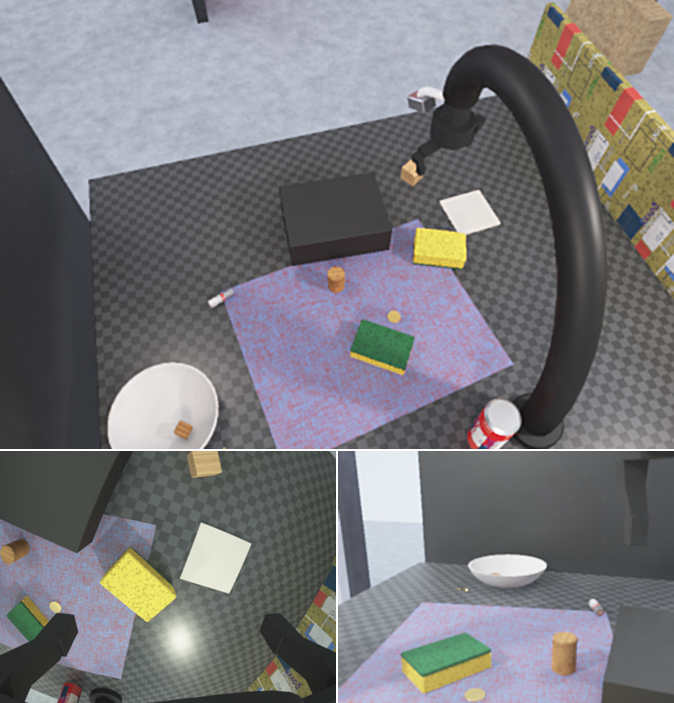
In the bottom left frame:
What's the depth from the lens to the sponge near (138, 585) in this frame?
~11.0 inches
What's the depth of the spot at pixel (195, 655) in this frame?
~15.5 inches
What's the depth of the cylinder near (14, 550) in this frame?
~9.1 inches
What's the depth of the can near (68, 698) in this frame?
~14.1 inches
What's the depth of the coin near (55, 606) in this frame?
~12.6 inches
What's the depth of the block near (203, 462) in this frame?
~8.9 inches
